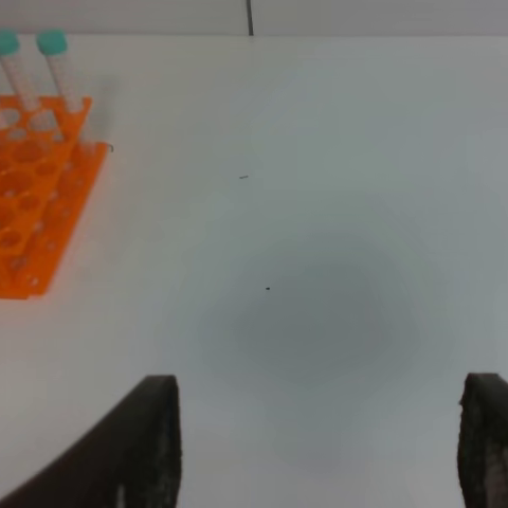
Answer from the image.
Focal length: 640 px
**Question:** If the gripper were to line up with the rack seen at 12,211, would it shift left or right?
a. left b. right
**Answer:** a

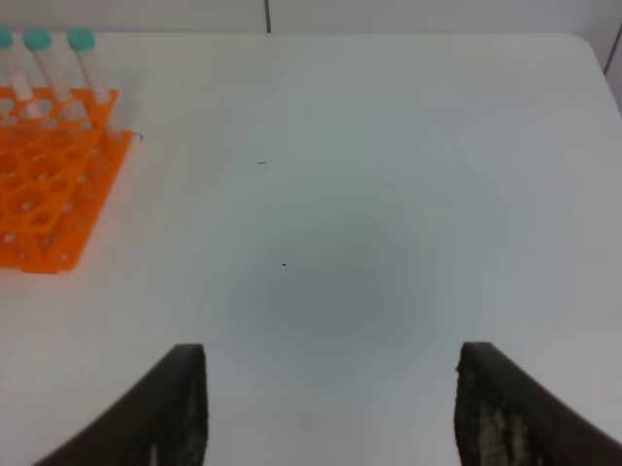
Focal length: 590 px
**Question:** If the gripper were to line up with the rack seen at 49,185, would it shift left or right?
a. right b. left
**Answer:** b

